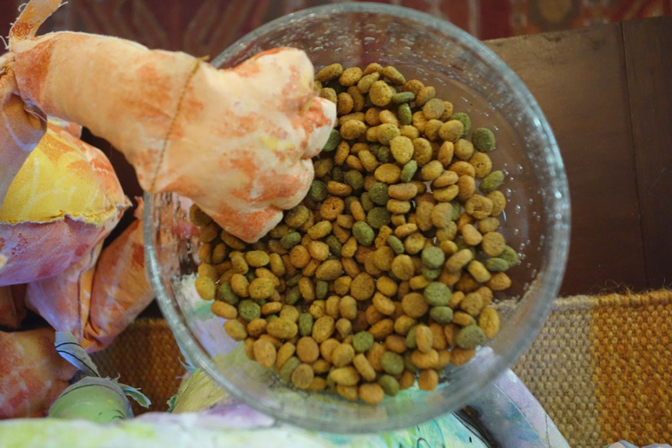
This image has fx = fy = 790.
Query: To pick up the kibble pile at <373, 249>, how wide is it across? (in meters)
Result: Approximately 0.113 meters.
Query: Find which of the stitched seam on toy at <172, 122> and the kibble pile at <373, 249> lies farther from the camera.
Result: The kibble pile.
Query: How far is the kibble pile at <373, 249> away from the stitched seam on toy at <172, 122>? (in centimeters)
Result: Approximately 9.0 centimeters.
